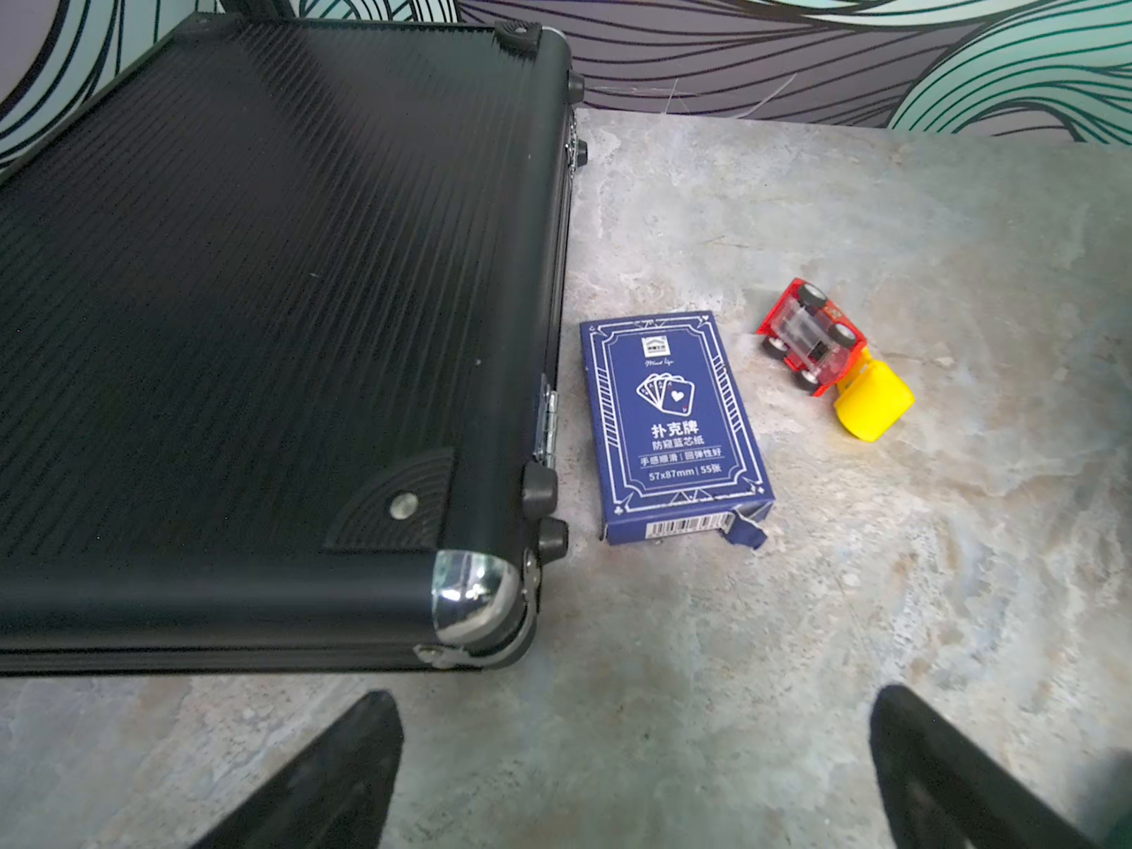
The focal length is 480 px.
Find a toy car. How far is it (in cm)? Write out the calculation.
Location: (811, 334)
Opposite edges: (776, 304), (846, 373)
Span in pixels = √((846 - 776)² + (373 - 304)²) = 98 px
True span ≈ 4.2 cm
Depth = focal length × true span / span in pixels = 480 × 4.2 / 98 = 20.6 cm
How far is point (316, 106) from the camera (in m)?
0.21
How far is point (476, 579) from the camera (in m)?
0.10
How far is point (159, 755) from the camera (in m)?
0.14
